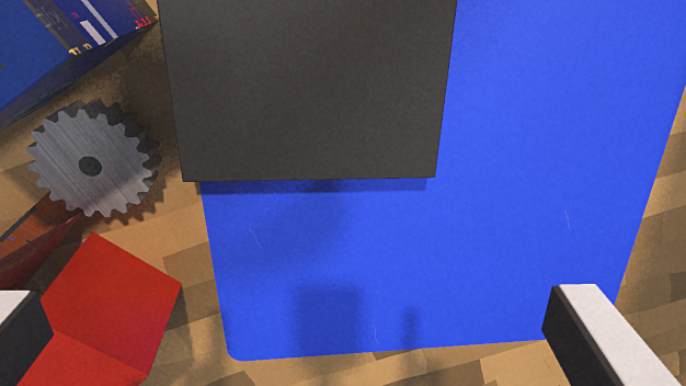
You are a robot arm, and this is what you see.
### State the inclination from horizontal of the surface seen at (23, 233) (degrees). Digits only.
90

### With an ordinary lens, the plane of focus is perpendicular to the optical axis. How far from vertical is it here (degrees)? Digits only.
62

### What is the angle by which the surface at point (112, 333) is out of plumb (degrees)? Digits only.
0

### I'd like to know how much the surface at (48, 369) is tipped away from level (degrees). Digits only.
0

